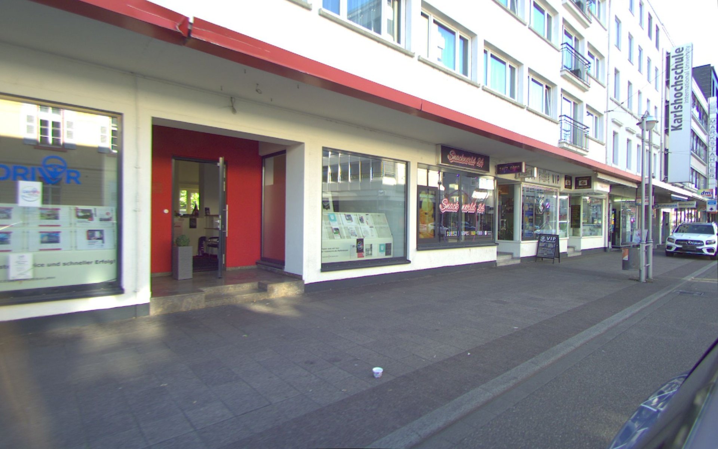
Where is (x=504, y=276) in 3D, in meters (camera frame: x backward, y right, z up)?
(-9.60, 3.88, -1.40)

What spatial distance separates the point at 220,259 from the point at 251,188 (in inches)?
76.2

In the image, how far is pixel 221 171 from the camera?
7080 millimetres

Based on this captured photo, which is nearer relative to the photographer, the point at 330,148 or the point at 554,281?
the point at 330,148

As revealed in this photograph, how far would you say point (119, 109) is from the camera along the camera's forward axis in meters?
5.11

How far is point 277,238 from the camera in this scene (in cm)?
886

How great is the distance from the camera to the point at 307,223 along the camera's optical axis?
7.14 m

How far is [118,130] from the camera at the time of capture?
16.7ft

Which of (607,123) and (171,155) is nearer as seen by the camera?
(171,155)

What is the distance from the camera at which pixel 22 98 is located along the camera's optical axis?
14.7 feet

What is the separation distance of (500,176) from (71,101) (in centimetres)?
1130

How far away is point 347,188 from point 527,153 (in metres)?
5.53

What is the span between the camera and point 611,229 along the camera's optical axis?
62.7 feet

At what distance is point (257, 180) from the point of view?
8563mm

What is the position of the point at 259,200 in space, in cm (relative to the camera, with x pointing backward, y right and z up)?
(-859, -218, 44)

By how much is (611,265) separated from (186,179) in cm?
1603

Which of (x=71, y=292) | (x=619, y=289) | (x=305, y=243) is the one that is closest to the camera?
(x=71, y=292)

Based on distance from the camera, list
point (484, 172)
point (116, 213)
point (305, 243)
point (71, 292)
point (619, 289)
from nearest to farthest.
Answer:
point (71, 292)
point (116, 213)
point (305, 243)
point (619, 289)
point (484, 172)

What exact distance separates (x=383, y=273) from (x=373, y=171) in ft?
9.64

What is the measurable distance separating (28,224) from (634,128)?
27.3 m

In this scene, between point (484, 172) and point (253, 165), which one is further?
point (484, 172)

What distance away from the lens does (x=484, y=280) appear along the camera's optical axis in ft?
29.8

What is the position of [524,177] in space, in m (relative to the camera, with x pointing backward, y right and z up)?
(-12.88, 5.90, 1.43)
